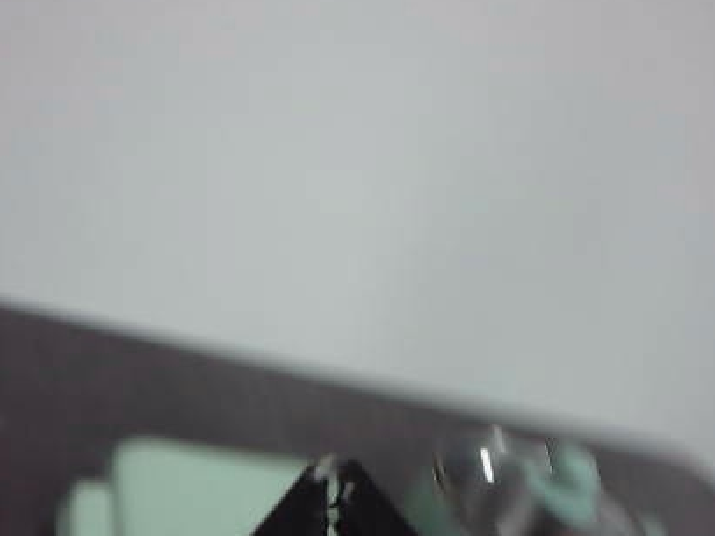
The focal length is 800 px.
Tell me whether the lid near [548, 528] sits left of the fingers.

No

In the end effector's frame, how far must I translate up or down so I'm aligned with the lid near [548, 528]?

0.239 meters down

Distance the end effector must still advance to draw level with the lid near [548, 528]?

0.313 meters

